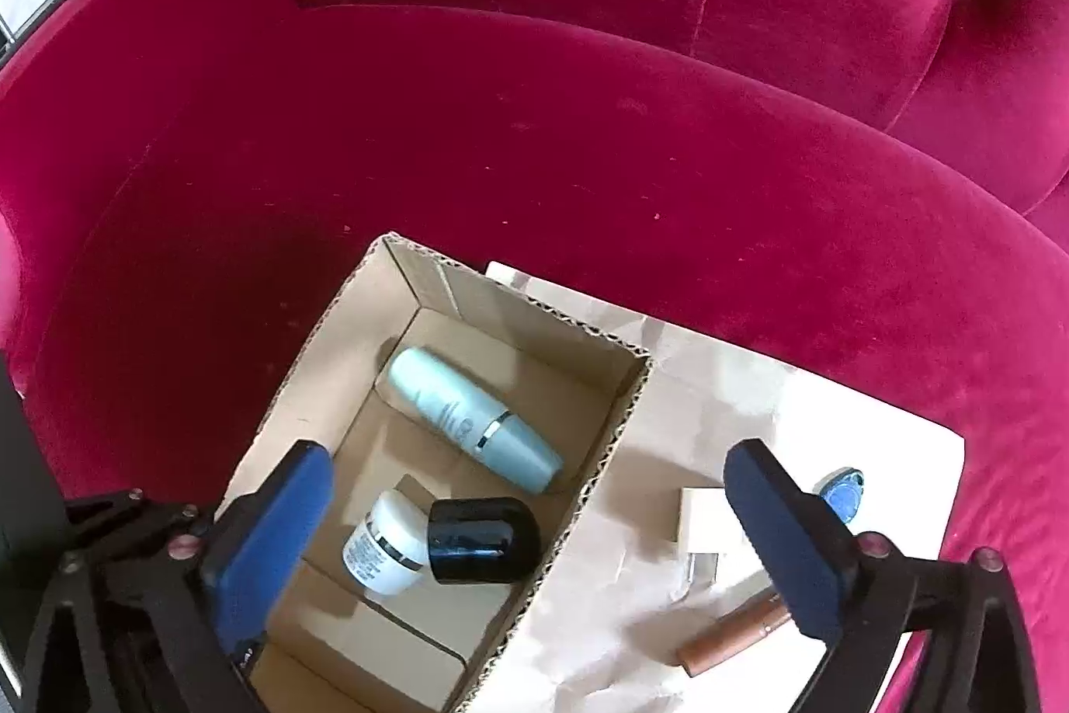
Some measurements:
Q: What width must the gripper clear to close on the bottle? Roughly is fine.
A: 3 centimetres
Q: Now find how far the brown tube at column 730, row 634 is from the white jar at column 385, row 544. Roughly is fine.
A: 15 centimetres
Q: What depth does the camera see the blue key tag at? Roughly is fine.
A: 19 centimetres
